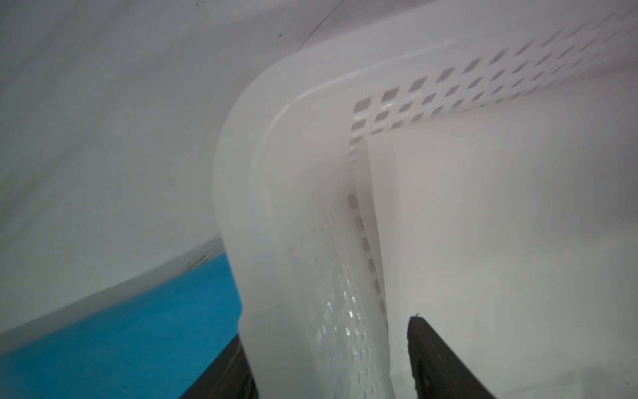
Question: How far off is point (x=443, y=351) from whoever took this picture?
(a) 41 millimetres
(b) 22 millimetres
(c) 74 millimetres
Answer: c

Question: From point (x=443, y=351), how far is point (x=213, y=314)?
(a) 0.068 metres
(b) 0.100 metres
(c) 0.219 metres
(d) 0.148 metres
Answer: d

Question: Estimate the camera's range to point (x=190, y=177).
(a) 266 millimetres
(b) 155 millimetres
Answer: b

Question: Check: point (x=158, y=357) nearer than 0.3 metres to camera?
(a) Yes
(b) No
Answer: a

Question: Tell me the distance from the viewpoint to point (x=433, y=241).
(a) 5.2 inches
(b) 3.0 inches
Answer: a

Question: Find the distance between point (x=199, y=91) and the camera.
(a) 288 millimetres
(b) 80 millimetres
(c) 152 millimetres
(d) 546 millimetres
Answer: c

